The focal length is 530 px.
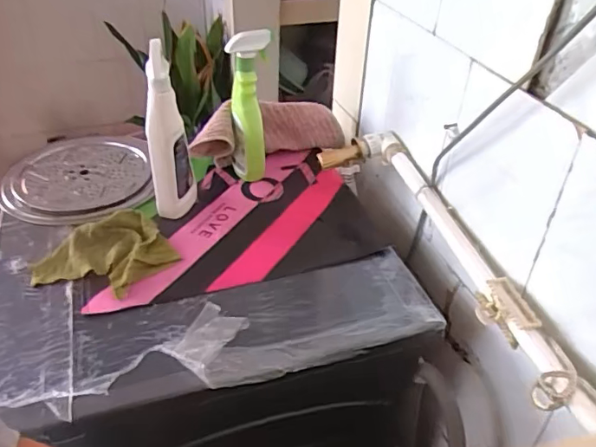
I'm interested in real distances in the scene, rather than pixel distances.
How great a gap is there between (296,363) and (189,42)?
1.362 metres

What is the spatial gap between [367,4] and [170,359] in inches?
24.91

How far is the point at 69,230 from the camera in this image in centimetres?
76.8

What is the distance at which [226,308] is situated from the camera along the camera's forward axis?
2.192 ft

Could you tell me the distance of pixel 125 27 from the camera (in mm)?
1720

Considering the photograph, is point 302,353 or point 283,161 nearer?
point 302,353

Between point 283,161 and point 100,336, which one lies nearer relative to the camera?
point 100,336

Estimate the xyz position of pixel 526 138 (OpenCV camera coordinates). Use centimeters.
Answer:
(25.3, -9.5, 58.3)

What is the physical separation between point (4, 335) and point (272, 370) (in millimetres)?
331

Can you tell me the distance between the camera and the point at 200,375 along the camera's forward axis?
0.585 m

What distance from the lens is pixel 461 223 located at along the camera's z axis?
0.715 metres

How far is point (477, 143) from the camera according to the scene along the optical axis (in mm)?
661

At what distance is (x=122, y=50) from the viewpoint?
1.767 metres

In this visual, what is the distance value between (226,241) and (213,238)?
22mm

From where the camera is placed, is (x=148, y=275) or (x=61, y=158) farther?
(x=61, y=158)

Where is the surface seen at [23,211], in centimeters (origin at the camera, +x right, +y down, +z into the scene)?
(-41.7, -1.8, 79.9)

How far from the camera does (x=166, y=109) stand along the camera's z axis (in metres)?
0.710

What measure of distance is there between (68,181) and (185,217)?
218mm

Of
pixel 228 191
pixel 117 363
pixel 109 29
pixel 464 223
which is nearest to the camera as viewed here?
pixel 117 363

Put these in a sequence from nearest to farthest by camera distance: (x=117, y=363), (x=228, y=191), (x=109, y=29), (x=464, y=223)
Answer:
(x=117, y=363) < (x=464, y=223) < (x=228, y=191) < (x=109, y=29)

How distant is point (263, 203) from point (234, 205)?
1.90 inches

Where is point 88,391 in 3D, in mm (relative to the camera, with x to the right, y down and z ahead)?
(-224, 180, 563)

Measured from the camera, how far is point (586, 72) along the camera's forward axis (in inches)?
19.49
